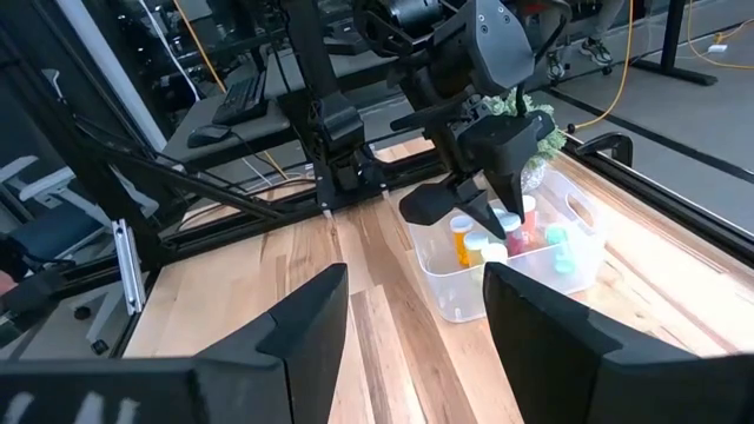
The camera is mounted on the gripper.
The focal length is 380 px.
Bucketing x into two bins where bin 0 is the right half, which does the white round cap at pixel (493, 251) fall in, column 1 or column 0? column 0
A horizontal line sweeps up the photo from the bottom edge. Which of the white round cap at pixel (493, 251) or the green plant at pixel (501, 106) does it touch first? the white round cap
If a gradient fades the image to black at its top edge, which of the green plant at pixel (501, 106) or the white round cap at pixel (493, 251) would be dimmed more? the green plant
